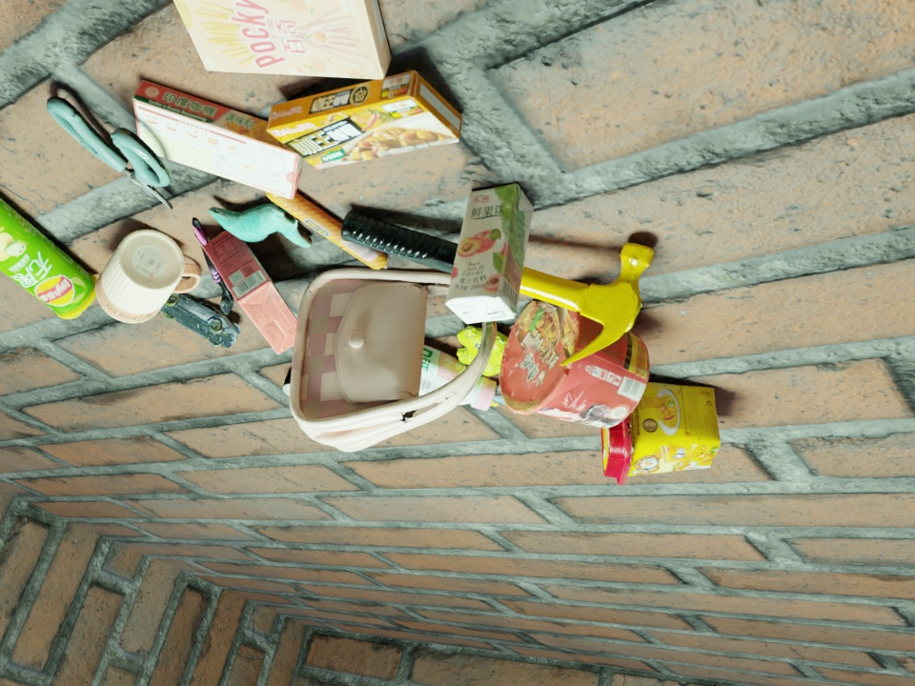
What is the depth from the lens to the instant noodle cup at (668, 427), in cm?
102.9
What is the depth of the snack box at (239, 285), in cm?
99.3
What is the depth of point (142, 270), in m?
1.016
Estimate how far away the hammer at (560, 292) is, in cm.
84.5
